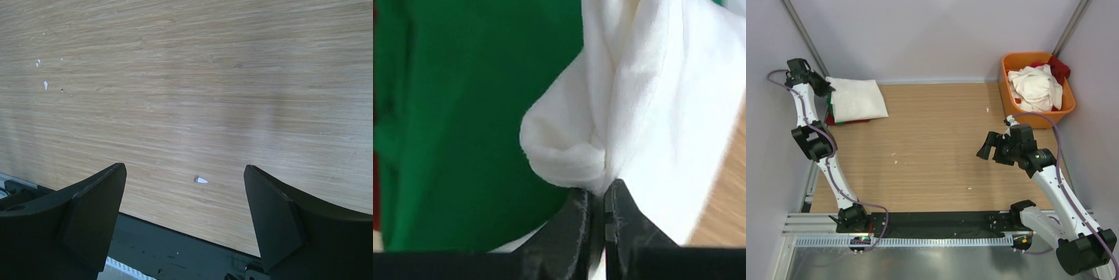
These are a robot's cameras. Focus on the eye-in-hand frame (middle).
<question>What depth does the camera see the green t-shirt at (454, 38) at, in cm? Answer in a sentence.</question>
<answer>From the lens, the green t-shirt at (454, 38) is about 23.4 cm away.</answer>
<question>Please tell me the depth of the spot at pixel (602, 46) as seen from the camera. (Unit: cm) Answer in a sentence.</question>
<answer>The z-distance from the camera to the spot at pixel (602, 46) is 13.2 cm.</answer>
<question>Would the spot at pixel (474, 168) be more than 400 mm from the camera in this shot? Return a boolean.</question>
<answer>False</answer>
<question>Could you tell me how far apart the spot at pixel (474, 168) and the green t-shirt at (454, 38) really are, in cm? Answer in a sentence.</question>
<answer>The distance from the spot at pixel (474, 168) to the green t-shirt at (454, 38) is 7.6 cm.</answer>
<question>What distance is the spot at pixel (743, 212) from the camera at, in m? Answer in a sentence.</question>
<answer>The spot at pixel (743, 212) is at a depth of 0.442 m.</answer>
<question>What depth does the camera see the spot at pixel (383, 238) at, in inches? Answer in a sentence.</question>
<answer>Looking through the camera, the spot at pixel (383, 238) is about 9.7 in away.</answer>
